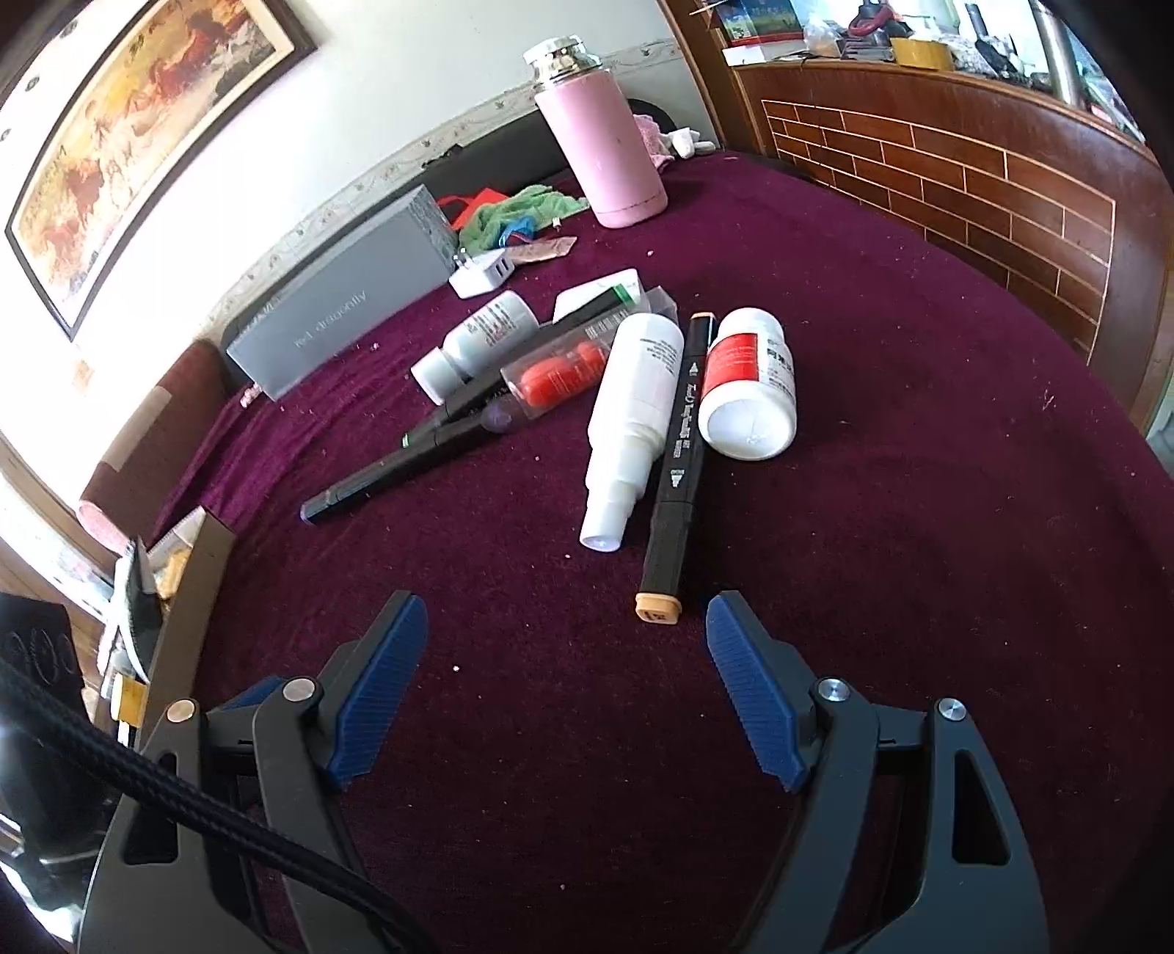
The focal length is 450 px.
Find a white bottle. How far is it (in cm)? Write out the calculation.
Location: (633, 405)
Edges: (588, 424), (664, 440)
Apparent span = √((664 - 588)² + (440 - 424)²) = 78 px
Real span ≈ 2.9 cm
Depth = focal length × real span / apparent span = 450 × 2.9 / 78 = 16.7 cm
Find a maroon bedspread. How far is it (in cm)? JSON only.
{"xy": [569, 813], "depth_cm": 10.3}
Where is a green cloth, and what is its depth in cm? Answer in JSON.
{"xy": [544, 203], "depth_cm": 43.8}
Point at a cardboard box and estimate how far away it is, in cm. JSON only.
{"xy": [397, 256], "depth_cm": 40.0}
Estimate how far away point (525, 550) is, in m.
0.172
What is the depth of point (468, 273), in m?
0.356
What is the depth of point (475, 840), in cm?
10.6
